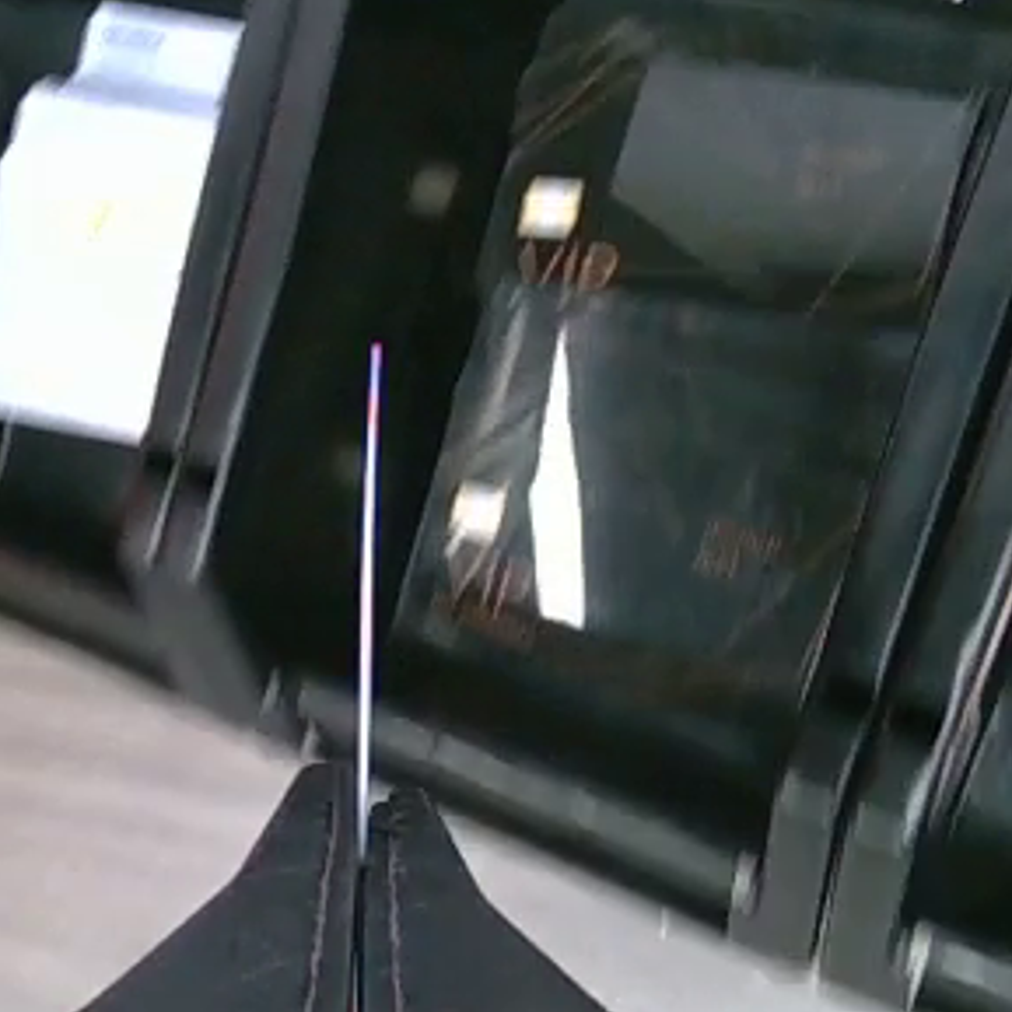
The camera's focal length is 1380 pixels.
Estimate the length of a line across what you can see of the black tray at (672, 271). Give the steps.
Actual span ≈ 11.6 cm
Endpoints: (275, 137), (988, 379)
Span in pixels = sqrt((988 - 275)^2 + (379 - 137)^2) = 753 px
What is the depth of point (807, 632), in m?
0.258
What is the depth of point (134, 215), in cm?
30.5
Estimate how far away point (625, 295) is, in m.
0.270
